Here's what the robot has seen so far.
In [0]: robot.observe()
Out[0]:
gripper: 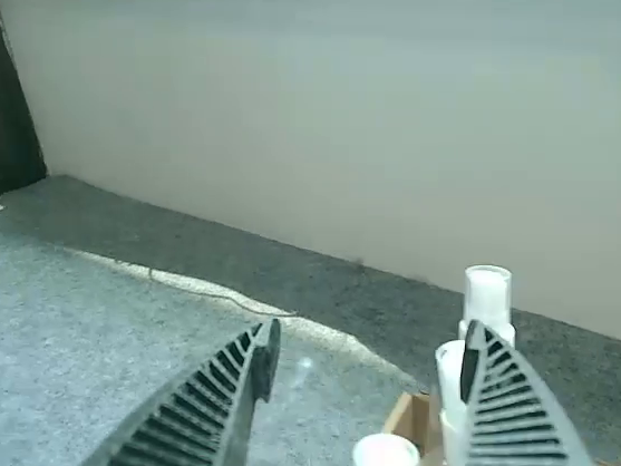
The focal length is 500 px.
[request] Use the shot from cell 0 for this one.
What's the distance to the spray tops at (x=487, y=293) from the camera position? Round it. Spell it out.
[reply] twenty centimetres
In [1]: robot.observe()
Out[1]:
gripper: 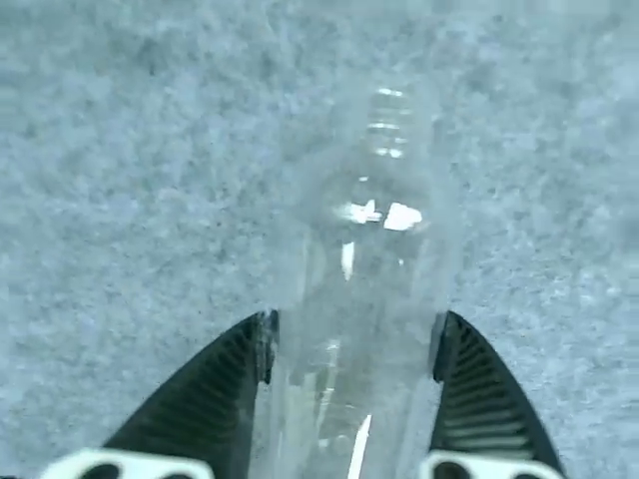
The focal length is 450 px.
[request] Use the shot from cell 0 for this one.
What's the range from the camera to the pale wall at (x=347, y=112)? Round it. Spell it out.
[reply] forty-one centimetres
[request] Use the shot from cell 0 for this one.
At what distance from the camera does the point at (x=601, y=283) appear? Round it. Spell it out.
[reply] thirty-seven centimetres
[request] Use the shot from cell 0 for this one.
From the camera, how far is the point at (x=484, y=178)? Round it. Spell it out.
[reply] thirty-eight centimetres
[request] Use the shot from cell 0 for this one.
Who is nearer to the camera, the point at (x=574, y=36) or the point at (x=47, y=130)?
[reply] the point at (x=574, y=36)
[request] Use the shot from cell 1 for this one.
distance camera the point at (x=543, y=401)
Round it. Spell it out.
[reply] fifteen centimetres
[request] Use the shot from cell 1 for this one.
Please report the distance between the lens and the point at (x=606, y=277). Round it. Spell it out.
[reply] thirteen centimetres
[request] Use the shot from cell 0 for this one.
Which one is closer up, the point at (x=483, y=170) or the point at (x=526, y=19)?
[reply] the point at (x=526, y=19)
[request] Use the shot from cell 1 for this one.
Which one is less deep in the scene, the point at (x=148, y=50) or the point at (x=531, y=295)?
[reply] the point at (x=148, y=50)
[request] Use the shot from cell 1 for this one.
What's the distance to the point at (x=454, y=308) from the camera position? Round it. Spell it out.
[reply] thirteen centimetres
